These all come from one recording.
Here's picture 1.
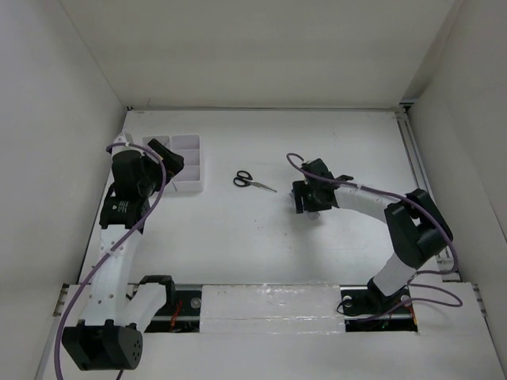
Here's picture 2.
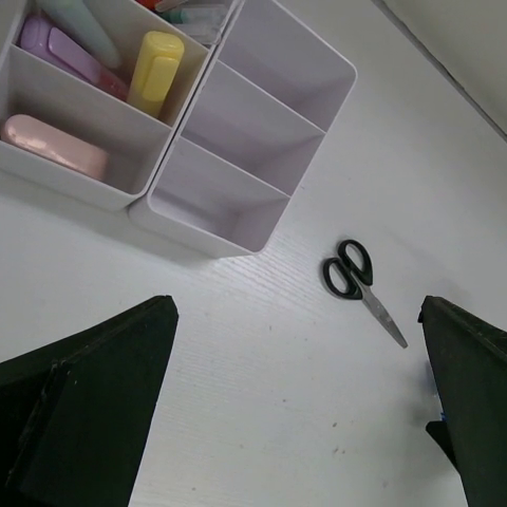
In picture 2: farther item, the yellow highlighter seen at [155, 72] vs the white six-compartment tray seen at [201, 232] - the white six-compartment tray
